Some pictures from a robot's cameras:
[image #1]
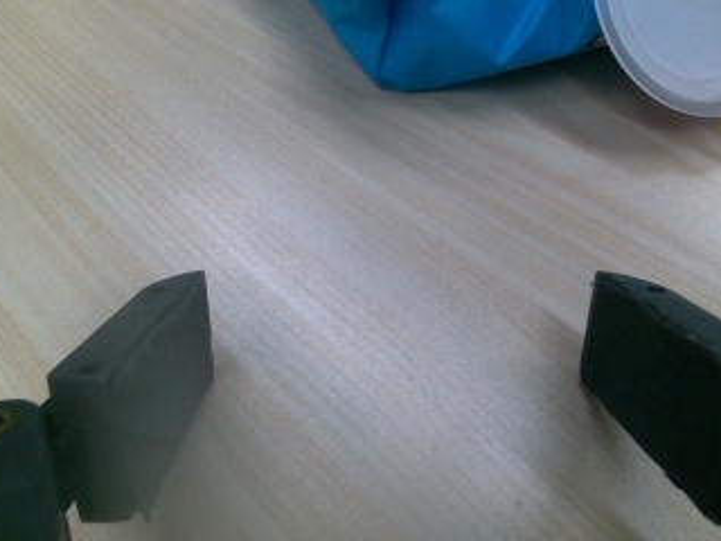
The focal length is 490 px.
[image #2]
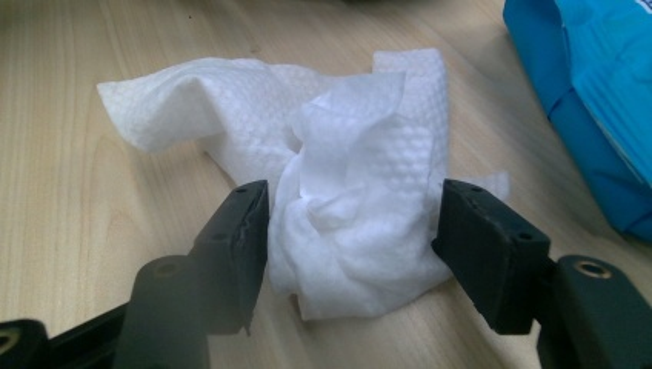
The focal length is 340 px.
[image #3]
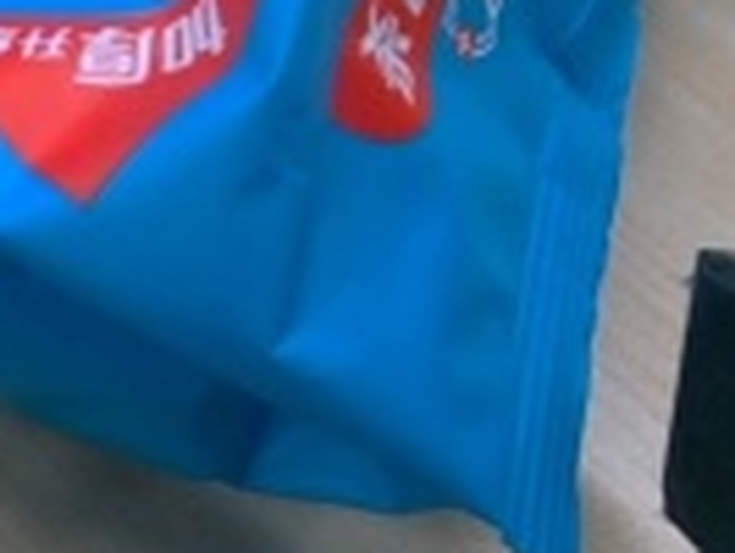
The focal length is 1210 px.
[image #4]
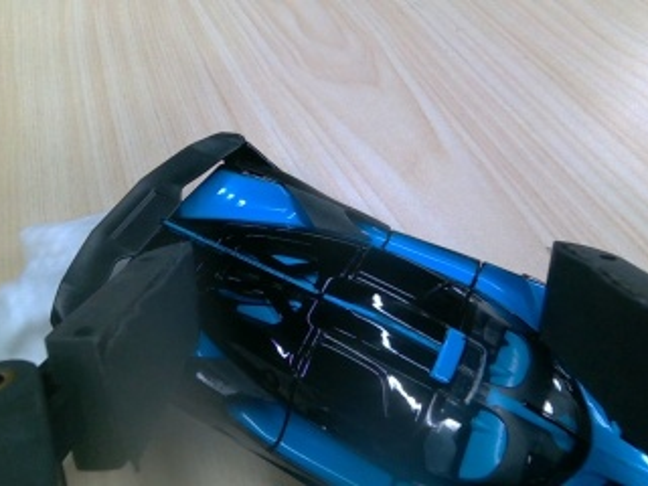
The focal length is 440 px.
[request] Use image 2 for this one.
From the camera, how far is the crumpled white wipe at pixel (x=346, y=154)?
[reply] About 8.9 centimeters.
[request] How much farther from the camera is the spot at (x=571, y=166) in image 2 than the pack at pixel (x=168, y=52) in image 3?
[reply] 3.4 centimeters.
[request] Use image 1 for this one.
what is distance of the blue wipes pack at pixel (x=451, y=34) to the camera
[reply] About 12.2 centimeters.
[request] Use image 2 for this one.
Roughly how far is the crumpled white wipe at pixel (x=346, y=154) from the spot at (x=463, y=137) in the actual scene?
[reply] About 6.3 centimeters.
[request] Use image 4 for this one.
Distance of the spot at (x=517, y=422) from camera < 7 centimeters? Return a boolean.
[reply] False
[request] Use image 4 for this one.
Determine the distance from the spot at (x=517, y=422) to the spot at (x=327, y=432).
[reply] About 3.9 centimeters.
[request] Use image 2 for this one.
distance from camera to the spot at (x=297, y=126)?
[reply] About 10.1 centimeters.
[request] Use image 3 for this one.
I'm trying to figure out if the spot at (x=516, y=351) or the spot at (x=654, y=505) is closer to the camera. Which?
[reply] The spot at (x=516, y=351).
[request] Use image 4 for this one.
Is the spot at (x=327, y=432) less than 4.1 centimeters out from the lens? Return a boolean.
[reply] False
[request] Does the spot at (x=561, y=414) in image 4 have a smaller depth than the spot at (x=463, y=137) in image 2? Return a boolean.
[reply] True
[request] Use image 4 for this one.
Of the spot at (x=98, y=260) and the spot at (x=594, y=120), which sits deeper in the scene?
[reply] The spot at (x=594, y=120).
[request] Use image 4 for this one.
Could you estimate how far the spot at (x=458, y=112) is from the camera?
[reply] About 17.6 centimeters.
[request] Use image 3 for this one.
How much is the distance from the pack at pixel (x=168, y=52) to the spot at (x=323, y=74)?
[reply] About 1.1 centimeters.
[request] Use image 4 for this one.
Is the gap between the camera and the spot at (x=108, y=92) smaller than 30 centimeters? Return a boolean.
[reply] True
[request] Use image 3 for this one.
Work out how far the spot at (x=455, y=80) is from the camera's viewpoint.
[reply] About 9.9 centimeters.
